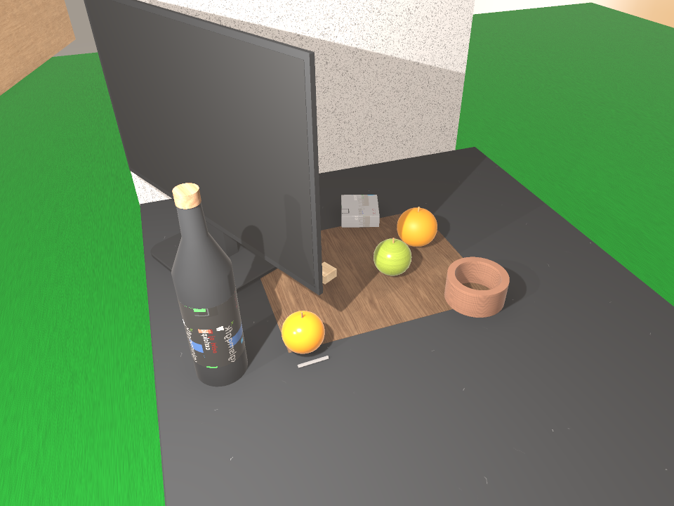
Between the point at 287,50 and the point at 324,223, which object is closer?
the point at 287,50

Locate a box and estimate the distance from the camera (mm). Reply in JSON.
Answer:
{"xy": [359, 211], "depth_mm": 1085}

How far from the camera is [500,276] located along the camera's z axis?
88.7cm

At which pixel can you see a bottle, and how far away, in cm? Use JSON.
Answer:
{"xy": [207, 296], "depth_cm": 66.7}

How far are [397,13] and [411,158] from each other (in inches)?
13.06

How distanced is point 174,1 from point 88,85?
338.2 cm

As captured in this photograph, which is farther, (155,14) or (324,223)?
(324,223)

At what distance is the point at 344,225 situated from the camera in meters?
1.084

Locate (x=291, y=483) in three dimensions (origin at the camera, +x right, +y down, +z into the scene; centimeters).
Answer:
(-5.5, 27.8, 64.8)

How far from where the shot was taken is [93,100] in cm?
374.2

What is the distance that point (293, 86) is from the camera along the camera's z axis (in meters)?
0.632

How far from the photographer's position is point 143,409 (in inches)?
65.35

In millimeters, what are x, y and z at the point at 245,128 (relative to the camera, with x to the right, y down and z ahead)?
(-127, -172, 743)

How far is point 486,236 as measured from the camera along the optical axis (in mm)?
1058

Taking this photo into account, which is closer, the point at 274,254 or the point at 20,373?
the point at 274,254

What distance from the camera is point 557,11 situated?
5.635m

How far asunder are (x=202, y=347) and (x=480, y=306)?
0.435m

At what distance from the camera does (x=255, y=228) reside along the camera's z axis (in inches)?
33.41

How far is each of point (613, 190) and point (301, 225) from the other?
2.422 metres
